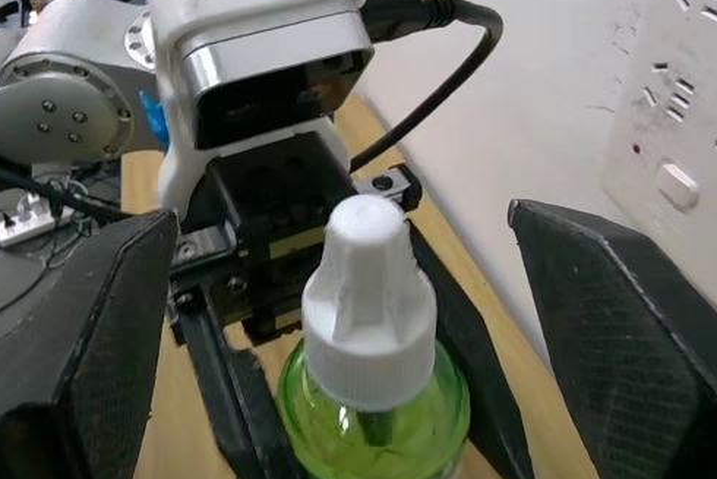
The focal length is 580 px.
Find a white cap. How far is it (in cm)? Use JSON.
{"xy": [368, 298], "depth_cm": 10.2}
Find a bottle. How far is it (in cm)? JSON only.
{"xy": [372, 396], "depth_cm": 11.2}
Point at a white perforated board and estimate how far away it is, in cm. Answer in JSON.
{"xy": [687, 151], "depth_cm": 23.0}
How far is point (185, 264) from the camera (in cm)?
15.0
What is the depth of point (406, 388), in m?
0.111
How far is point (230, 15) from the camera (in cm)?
12.1
